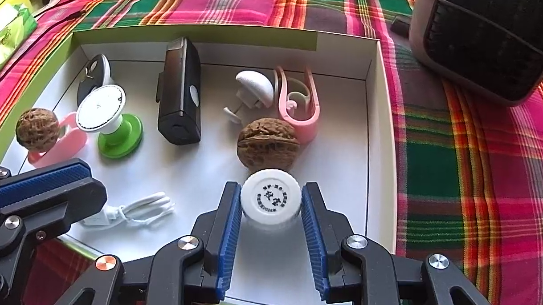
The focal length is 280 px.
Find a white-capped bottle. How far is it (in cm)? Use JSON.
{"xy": [271, 199], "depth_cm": 11.1}
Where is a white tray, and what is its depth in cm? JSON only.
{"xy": [382, 99], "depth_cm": 13.0}
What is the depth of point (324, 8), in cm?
23.3
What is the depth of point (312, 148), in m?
0.15
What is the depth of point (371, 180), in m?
0.13
